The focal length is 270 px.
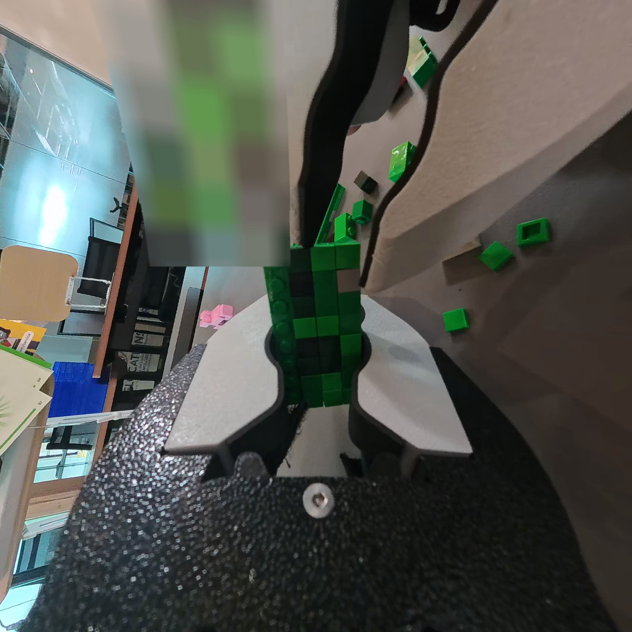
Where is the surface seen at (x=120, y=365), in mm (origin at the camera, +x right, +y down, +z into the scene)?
(-1175, 298, 1597)

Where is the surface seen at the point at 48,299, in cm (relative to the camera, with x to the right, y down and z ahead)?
(-124.3, -7.7, 123.1)

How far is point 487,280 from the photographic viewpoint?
0.328ft

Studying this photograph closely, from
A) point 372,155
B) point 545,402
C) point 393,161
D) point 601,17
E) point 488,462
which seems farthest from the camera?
point 372,155

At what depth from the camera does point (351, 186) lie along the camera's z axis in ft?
0.57

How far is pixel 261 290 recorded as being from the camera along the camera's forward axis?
0.25 meters

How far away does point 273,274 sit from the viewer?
89 millimetres

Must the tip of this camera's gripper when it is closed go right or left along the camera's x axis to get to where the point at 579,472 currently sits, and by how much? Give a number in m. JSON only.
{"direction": "right", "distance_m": 0.072}

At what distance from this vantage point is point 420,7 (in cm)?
7.5

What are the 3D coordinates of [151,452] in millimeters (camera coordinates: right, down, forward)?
(-38, 31, 61)

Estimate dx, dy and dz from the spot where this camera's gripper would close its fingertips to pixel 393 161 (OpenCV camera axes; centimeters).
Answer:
(4.0, -7.0, -0.7)

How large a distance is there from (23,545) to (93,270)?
2.38m

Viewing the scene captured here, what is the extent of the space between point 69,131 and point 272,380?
4205 millimetres

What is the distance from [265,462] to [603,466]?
0.10 m

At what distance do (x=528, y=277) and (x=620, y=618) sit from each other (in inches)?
3.53

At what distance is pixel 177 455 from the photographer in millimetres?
61

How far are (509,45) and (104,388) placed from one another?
1.88 meters

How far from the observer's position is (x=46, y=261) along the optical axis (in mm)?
1186

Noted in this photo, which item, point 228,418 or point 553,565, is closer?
point 553,565

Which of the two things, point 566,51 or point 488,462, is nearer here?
point 566,51

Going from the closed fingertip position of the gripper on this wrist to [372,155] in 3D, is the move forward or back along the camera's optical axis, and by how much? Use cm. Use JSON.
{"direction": "forward", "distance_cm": 1.9}

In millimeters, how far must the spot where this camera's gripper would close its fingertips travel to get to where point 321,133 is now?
90

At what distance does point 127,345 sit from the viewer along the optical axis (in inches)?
56.87

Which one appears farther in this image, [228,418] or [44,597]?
[228,418]

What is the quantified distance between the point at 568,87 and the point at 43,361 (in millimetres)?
420

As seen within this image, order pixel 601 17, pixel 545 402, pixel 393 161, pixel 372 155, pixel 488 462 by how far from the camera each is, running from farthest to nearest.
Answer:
pixel 372 155 → pixel 393 161 → pixel 545 402 → pixel 488 462 → pixel 601 17

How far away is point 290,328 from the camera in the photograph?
0.315 feet
